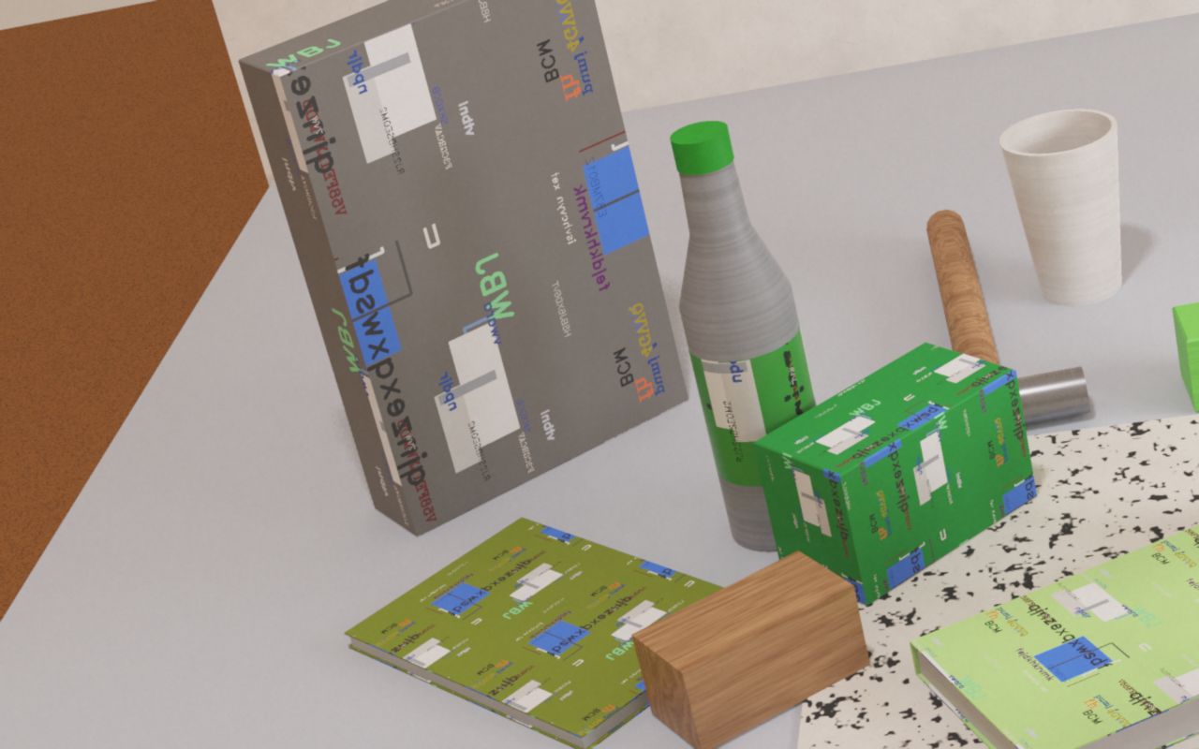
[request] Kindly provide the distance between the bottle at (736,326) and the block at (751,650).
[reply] About 0.18 metres
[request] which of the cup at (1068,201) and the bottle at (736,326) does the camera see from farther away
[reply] The cup
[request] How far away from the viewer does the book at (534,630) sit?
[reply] About 1.25 metres
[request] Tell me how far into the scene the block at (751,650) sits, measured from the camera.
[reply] About 1.13 metres
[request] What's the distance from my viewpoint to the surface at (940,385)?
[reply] About 1.24 metres
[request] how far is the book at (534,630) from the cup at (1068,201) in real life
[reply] About 0.43 metres
